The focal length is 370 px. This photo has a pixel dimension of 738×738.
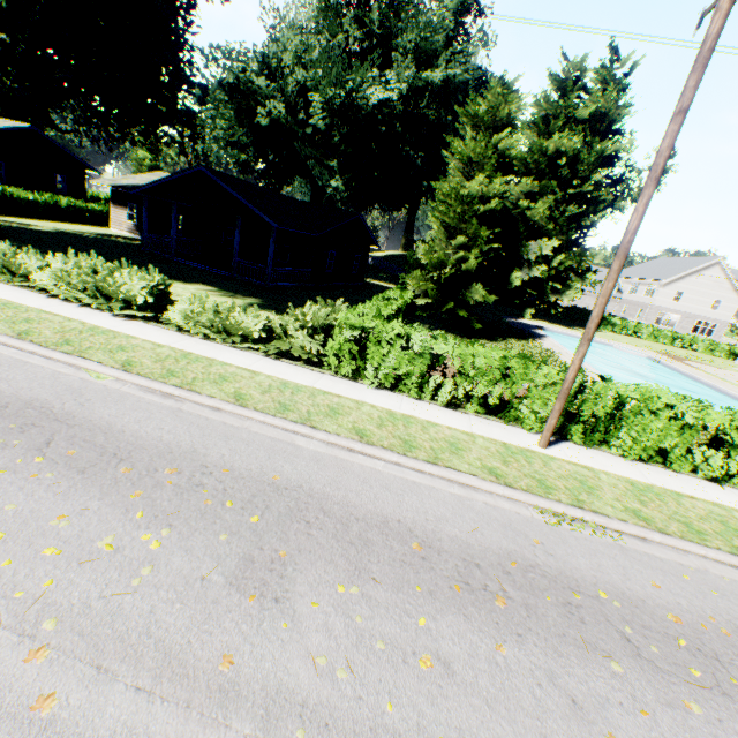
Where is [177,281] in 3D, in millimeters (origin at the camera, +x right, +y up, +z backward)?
(-9325, 4228, -17922)

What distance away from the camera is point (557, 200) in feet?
118

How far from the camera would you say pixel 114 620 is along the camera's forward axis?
3.33 metres

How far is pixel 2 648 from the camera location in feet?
9.72

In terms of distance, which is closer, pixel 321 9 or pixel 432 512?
pixel 432 512

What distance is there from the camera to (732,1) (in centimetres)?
601

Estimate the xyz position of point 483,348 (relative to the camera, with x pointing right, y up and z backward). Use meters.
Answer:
(3.05, 0.54, -9.81)

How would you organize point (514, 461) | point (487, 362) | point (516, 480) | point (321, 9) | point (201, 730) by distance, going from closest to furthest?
point (201, 730) < point (516, 480) < point (514, 461) < point (487, 362) < point (321, 9)

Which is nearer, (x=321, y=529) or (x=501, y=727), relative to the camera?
(x=501, y=727)

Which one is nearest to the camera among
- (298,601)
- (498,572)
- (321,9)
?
(298,601)

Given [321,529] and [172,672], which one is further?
[321,529]

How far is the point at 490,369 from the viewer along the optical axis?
9.27 m

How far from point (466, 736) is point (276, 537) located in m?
2.67

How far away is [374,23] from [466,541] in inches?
1539

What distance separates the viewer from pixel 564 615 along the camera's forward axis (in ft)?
14.6

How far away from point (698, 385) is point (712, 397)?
1.64m

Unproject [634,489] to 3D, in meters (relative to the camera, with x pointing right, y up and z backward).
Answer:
(5.55, -2.51, -7.70)

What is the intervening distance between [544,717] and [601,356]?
120 feet

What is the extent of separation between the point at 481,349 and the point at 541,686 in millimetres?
7286

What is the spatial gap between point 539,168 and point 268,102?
25064 millimetres

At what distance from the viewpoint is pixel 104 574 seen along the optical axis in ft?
12.1

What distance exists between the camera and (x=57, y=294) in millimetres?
11781

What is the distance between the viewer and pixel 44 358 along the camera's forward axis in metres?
7.76
